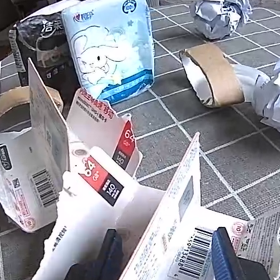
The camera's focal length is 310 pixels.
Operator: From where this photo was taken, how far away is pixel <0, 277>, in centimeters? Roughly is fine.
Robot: Approximately 13 centimeters.
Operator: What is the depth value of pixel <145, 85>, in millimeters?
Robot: I'd say 227 millimeters.
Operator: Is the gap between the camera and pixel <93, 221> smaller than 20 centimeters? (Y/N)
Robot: Y.
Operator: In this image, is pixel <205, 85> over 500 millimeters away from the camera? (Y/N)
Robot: N.
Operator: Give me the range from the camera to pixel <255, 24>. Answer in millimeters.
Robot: Roughly 316 millimeters from the viewpoint.
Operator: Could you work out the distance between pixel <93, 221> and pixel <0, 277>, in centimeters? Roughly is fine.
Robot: approx 6 centimeters
